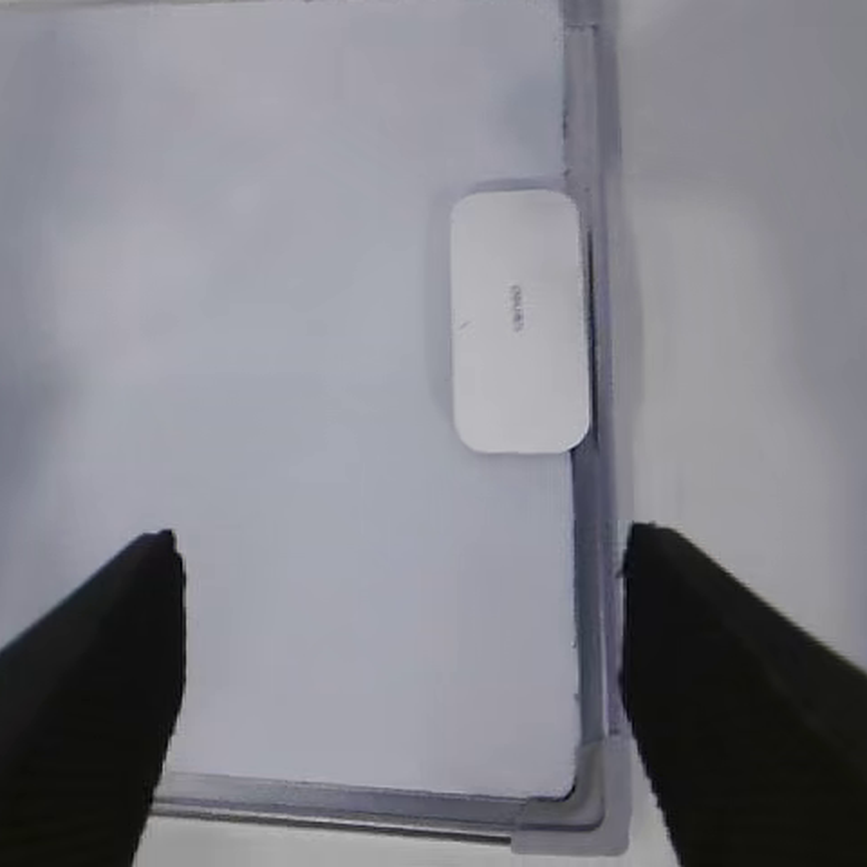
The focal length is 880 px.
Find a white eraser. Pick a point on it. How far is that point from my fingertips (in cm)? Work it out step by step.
Where the fingertips would meet: at (398, 586), depth ≈ 12.1 cm
White eraser: at (517, 257), depth ≈ 41.8 cm
Ahead = object depth - fingertip depth = 41.8 - 12.1 = 29.7 cm
Right of the fingertips ≈ 5.3 cm
Down from the fingertips ≈ -9.3 cm
Total distance = √(ahead² + right² + down²) = √(29.7² + 5.3² + (-9.3)²) = 31.6 cm
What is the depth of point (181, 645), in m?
0.121
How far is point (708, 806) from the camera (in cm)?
9.4
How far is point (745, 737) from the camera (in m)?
0.085
